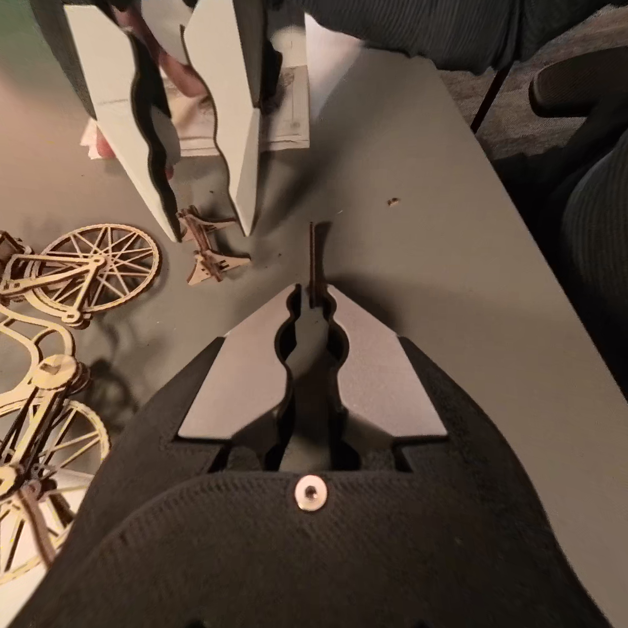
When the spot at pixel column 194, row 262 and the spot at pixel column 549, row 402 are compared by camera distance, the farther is the spot at pixel column 194, row 262.
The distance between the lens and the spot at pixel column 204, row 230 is 161 millimetres.
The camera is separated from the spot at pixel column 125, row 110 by 128 millimetres.
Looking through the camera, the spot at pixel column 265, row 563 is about 42 millimetres away.
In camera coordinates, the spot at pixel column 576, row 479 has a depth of 121 millimetres.
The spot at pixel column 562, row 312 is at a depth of 145 millimetres.
